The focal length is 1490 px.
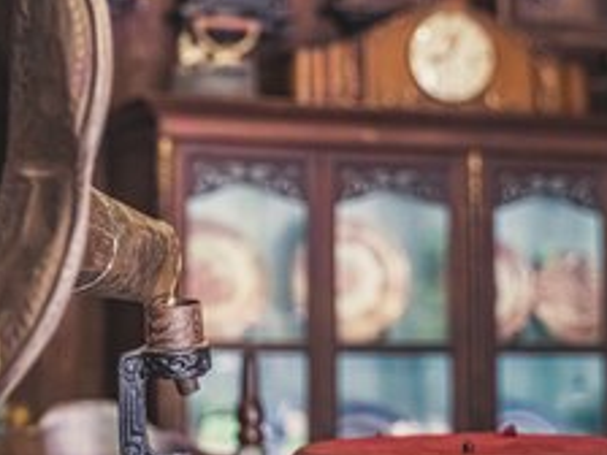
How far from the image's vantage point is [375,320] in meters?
3.49

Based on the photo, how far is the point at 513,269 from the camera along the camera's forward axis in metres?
3.64

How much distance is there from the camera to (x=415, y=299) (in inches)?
139

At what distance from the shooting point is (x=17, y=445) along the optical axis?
9.25 feet

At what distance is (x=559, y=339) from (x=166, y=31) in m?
1.20

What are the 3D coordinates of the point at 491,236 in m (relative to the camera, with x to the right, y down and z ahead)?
(0.43, 0.02, 3.56)

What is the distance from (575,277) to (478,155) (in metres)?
0.39

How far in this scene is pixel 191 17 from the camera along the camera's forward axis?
142 inches

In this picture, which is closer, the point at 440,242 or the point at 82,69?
the point at 82,69

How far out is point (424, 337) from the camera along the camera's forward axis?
3.51 m

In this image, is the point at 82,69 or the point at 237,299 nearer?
the point at 82,69

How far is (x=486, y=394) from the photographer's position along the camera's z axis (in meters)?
3.52

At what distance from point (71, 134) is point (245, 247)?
7.47ft

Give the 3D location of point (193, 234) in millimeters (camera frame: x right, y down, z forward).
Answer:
(-244, 16, 3323)

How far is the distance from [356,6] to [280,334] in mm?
906

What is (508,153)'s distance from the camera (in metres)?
3.60

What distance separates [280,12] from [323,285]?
0.72 m

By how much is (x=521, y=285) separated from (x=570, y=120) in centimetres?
41

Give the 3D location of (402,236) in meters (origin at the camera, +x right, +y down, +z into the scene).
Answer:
(0.23, 0.02, 3.53)

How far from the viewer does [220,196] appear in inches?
132
